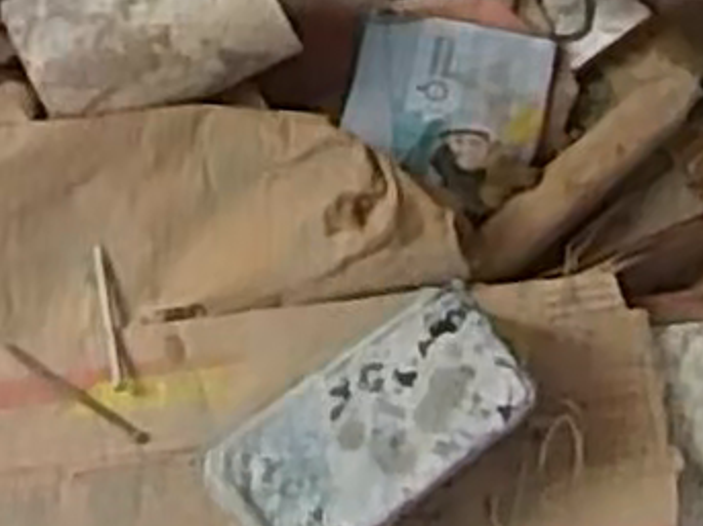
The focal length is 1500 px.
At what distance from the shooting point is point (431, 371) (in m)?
0.654

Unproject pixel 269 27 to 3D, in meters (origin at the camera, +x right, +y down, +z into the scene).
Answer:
(-0.040, -0.115, 0.727)

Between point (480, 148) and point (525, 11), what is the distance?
0.315 ft

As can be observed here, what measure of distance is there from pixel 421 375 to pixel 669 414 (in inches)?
5.67

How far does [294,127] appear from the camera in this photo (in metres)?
0.729

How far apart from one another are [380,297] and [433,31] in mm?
167

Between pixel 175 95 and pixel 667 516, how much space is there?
311mm

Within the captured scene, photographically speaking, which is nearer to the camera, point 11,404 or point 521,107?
point 11,404

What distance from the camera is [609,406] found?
2.359 ft

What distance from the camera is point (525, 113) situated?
0.786m

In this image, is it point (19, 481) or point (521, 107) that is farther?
point (521, 107)

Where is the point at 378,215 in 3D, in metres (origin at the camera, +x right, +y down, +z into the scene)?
(0.013, -0.023, 0.713)

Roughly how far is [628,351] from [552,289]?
47 millimetres

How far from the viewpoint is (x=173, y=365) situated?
0.706 m

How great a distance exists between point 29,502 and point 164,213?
149 millimetres

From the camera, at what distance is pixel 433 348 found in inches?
25.83

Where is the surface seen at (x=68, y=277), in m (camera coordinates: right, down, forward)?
(-0.135, 0.007, 0.718)

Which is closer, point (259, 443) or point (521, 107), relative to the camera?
point (259, 443)

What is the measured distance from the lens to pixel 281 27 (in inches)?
28.73

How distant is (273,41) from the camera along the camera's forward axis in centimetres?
73.2

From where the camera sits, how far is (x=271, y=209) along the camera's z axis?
0.720 metres
